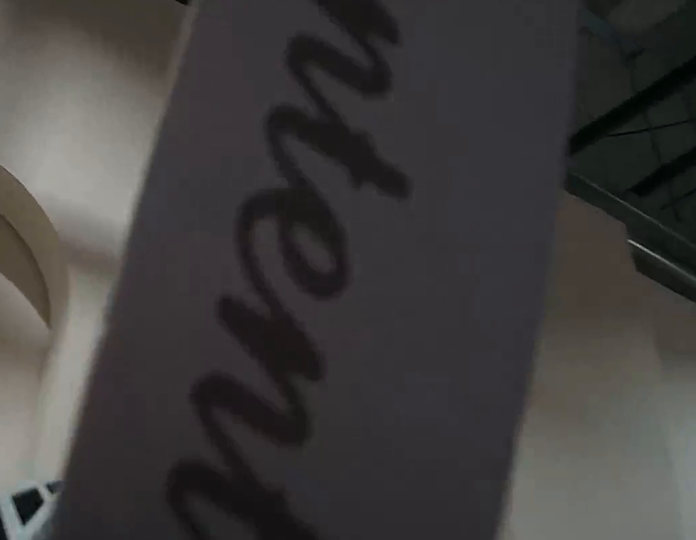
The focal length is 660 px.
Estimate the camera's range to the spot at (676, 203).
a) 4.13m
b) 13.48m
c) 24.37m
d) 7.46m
a

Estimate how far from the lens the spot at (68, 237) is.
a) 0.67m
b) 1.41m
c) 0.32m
b

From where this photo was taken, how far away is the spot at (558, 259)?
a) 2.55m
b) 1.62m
a

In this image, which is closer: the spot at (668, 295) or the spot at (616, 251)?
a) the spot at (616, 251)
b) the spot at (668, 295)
a

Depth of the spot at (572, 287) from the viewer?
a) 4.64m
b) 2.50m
b

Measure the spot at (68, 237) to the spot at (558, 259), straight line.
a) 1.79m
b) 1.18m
a

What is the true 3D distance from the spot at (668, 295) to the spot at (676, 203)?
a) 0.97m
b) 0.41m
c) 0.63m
a

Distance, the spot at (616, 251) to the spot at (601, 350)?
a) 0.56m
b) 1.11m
a

